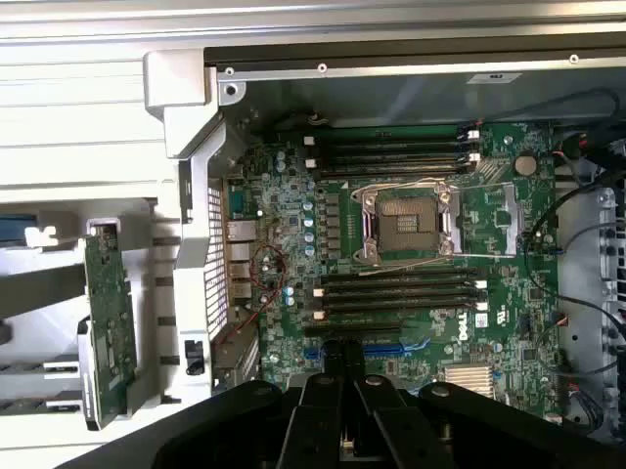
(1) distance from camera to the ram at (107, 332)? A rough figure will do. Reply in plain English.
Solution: Roughly 31 cm.
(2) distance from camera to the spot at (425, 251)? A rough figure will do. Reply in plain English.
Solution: Roughly 36 cm.
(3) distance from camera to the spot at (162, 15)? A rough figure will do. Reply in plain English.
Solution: Roughly 37 cm.
